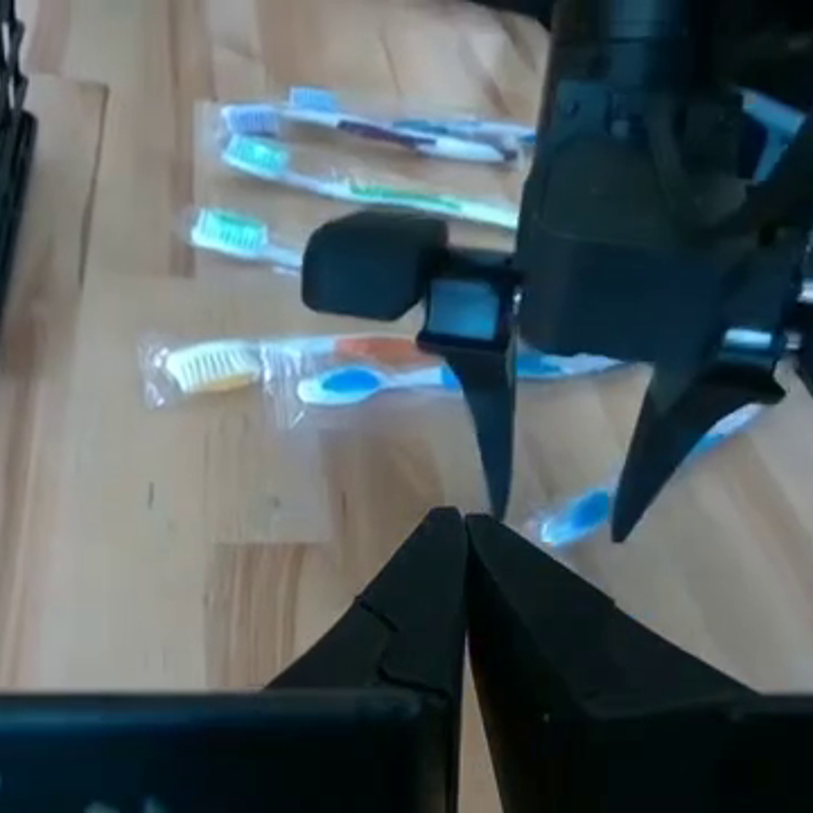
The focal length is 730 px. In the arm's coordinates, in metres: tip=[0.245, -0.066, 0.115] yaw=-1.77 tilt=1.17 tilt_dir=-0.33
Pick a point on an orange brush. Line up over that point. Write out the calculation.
Orange brush: at (387, 351)
Going straight down, the gripper lands: below the picture
Offset right in the picture ≈ 0.024 m
Offset up in the picture ≈ 0.207 m
Picture right, in the arm's axes = (cos(yaw), sin(yaw)) = (cos(-1.77), sin(-1.77)) = (-0.198, -0.980)
Picture up, in the arm's axes = (-sin(yaw), cos(yaw)) = (0.980, -0.198)
Move = offset right · picture right + offset up · picture up = 0.024 · (-0.198, -0.980) + 0.207 · (0.980, -0.198) = (0.198, -0.065) m
Target = tip + move = (0.245, -0.066) + (0.198, -0.065) = (0.443, -0.131) m
Distance to move = √(0.198² + (-0.065)²) = 0.208 m
Lined up already (within 0.02 m)? 0.208 ≥ 0.02, so no
